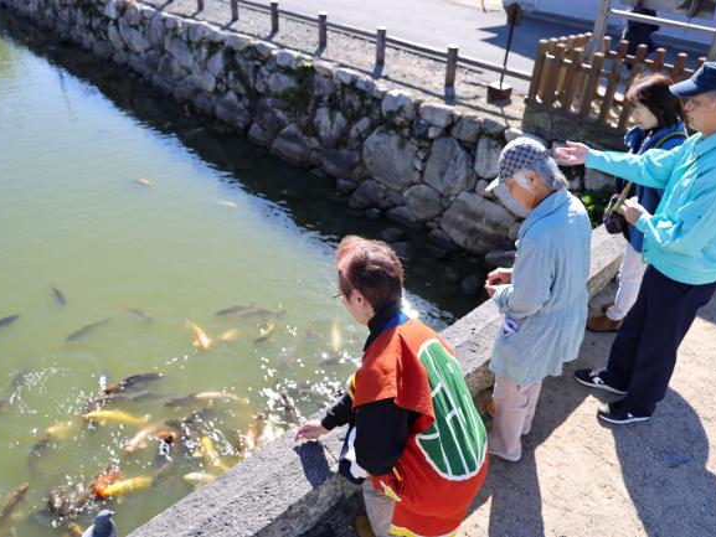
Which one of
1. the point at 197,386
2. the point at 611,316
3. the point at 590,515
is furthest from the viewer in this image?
the point at 197,386

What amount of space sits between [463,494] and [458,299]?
245 inches

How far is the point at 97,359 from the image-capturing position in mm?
6938

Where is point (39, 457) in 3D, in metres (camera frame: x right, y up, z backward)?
(-3.28, -1.94, -5.76)

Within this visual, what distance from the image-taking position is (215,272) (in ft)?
27.9

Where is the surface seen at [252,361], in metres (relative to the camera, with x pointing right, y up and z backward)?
(-1.34, -1.18, -7.06)

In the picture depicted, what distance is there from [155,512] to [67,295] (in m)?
3.85

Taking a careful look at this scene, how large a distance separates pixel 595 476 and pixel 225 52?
40.6 feet

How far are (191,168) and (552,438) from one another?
951 centimetres

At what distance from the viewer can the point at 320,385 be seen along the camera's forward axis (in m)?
6.82

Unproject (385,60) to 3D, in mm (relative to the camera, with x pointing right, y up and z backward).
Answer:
(565, 4307, -11379)

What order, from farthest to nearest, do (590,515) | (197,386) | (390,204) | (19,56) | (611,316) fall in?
(19,56) → (390,204) → (197,386) → (611,316) → (590,515)

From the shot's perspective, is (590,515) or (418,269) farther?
(418,269)

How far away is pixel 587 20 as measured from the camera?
53.0 feet

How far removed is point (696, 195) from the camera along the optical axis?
2990mm

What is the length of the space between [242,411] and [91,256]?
4007 millimetres

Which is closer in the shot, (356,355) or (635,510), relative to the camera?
(635,510)

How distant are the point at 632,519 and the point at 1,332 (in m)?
7.39

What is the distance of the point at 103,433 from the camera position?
6.01 m

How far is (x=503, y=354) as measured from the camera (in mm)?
3124

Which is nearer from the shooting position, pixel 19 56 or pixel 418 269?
pixel 418 269

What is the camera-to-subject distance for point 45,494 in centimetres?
542

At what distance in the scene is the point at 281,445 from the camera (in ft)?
10.4
